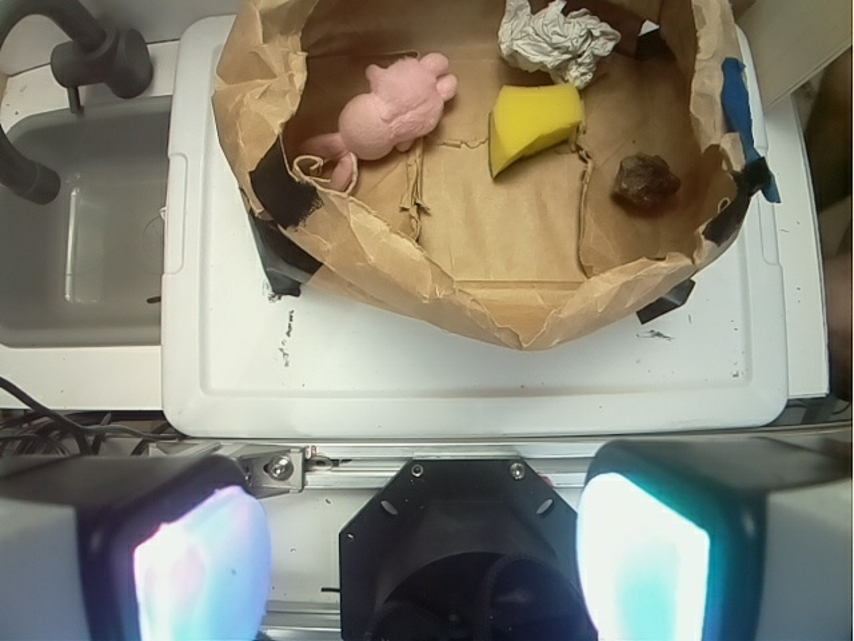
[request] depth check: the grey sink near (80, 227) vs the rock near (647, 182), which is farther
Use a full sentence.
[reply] Comparing the rock near (647, 182) and the grey sink near (80, 227), the more distant object is the grey sink.
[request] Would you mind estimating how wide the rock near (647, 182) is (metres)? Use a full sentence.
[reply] Side to side, the width of the rock near (647, 182) is about 0.039 metres.
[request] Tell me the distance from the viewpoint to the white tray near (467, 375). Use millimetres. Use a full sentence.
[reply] From where the picture was taken, the white tray near (467, 375) is about 282 millimetres away.
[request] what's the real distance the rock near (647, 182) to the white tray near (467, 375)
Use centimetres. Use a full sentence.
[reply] Going straight from the rock near (647, 182) to the white tray near (467, 375) covers 16.0 centimetres.
